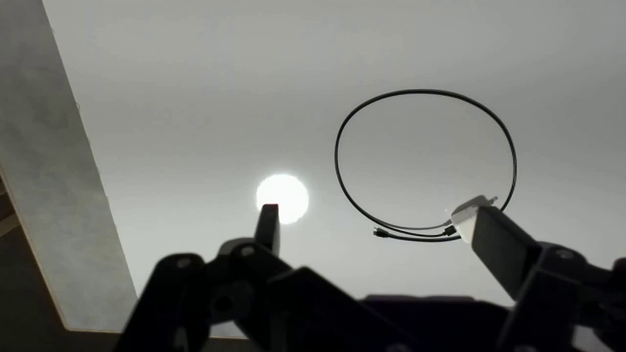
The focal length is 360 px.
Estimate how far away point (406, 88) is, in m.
0.483
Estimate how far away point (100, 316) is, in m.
0.723
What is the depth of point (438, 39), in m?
0.453
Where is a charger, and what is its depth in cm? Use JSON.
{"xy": [420, 91], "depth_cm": 48.3}
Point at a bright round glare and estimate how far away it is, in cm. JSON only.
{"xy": [288, 192], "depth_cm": 56.6}
